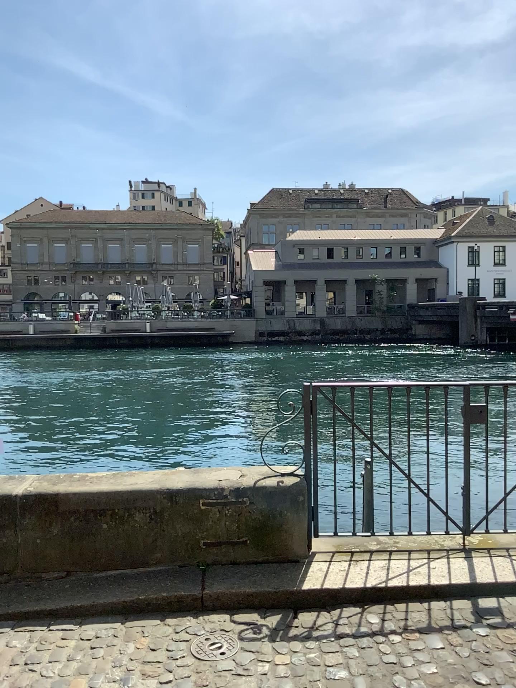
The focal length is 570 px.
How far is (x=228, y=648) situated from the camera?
8.65 ft

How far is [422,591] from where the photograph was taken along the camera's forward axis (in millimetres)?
3057

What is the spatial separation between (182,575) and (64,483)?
88cm

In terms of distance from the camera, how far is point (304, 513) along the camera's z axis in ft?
11.4

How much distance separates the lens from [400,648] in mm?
2600

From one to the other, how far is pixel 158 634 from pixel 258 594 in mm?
566

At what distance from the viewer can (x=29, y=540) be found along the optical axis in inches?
132

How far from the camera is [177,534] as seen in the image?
3.41 meters

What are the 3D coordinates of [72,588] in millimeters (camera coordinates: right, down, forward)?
(-1044, 1380, 3203)

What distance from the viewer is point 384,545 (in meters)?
3.60

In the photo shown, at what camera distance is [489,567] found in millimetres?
3219

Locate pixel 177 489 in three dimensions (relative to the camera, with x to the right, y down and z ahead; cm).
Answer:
(-49, 88, 342)

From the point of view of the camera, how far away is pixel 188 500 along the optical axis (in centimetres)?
342

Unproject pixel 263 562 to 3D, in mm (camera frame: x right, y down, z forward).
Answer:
(26, 1307, 3406)
